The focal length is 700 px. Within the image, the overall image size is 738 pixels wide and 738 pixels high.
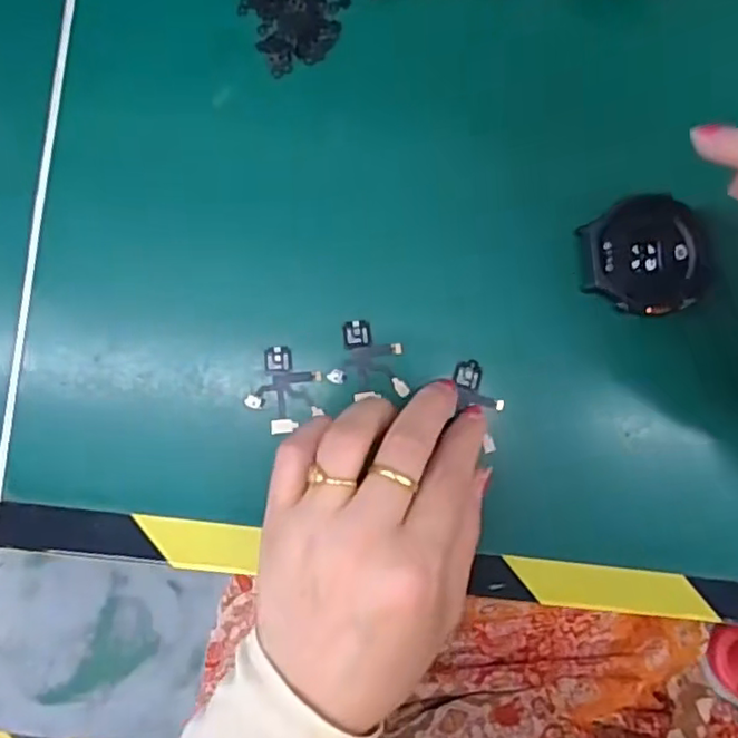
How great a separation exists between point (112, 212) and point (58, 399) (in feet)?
0.264

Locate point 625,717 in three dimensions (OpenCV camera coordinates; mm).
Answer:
(157, 213, 426)

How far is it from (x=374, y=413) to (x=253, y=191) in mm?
110

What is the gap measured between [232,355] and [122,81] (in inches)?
4.92

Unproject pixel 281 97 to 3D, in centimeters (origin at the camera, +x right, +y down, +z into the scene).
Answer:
(-3.7, -11.6, 29.9)

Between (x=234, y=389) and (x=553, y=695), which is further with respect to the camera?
(x=553, y=695)

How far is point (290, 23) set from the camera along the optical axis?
0.301 metres

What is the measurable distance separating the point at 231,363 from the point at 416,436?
3.37 inches

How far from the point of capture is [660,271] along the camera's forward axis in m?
0.298

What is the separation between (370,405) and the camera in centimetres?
26.3

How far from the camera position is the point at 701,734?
407 mm

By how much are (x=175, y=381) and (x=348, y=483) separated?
0.092 metres

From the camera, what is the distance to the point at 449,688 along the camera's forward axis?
1.353 feet

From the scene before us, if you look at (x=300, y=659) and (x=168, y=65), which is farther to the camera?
(x=168, y=65)

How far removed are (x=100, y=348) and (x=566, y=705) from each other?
0.325m

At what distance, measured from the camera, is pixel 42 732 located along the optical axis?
100.9 cm

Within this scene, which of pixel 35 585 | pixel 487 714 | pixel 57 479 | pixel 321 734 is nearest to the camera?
pixel 321 734

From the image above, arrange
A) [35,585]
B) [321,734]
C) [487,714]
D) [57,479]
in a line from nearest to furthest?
1. [321,734]
2. [57,479]
3. [487,714]
4. [35,585]

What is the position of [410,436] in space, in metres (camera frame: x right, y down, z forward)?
(0.015, 0.025, 0.258)

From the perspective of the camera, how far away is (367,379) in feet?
0.952

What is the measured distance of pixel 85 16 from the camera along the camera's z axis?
29.7cm

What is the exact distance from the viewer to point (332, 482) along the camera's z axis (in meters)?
0.246
